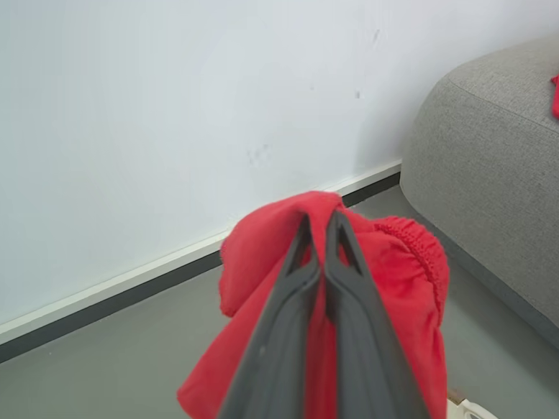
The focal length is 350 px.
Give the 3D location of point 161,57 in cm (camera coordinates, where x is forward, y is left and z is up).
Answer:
(42.1, 13.6, 17.8)

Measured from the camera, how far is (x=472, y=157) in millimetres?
438

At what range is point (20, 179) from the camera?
1.403 feet

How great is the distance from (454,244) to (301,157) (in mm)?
294

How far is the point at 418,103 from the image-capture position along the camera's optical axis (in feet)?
2.166

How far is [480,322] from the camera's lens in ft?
1.723

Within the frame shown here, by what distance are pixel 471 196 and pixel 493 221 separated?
4.5 centimetres

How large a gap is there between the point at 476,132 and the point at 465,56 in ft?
1.048

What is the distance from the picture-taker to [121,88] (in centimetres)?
42.1

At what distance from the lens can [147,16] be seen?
15.44 inches

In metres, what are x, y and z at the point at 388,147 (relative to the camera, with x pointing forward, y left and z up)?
(0.692, -0.228, 0.128)

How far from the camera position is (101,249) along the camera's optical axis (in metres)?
0.527

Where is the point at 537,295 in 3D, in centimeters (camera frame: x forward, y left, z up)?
(41.0, -33.9, -11.3)

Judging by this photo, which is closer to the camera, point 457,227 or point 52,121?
point 52,121

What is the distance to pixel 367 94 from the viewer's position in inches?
23.25

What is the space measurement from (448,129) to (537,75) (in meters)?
0.129

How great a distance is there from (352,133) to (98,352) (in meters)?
0.547

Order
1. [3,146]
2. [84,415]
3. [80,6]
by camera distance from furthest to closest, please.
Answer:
[84,415]
[3,146]
[80,6]

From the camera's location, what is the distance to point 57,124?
1.358 feet

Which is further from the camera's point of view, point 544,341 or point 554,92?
point 544,341

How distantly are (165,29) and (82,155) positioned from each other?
0.181m

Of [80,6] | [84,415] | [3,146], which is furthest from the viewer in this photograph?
[84,415]
